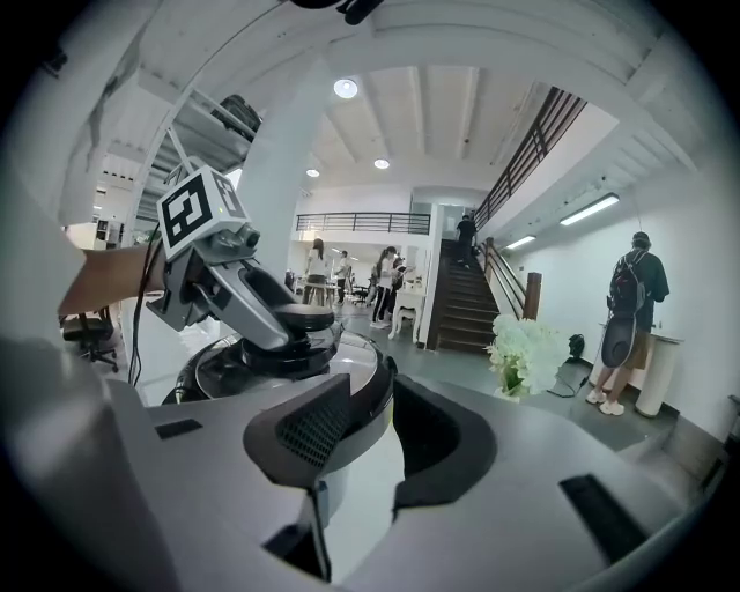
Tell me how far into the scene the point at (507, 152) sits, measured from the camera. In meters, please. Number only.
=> 4.21
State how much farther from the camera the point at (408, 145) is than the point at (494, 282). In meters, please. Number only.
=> 1.92
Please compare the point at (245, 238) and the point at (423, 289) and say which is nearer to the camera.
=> point at (245, 238)
